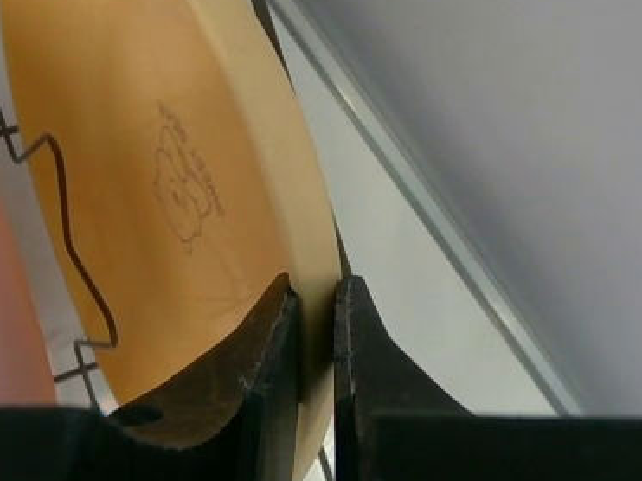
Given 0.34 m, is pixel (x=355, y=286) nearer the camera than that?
Yes.
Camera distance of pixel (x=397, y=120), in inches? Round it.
16 in.
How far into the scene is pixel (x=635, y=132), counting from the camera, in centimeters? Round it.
28 cm.
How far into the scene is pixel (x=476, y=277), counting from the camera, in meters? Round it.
0.42 m.
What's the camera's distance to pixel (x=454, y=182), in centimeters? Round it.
42 cm.
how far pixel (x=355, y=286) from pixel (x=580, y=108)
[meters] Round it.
0.21 m.
